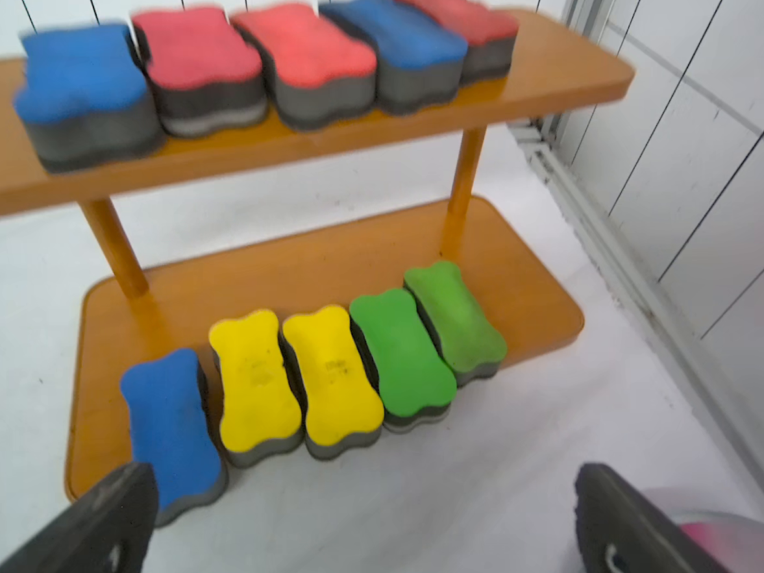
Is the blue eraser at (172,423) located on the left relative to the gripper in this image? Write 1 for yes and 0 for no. 1
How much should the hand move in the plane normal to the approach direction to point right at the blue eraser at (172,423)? 90 mm to the left / 74 mm down
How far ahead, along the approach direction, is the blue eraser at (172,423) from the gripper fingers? 82 mm
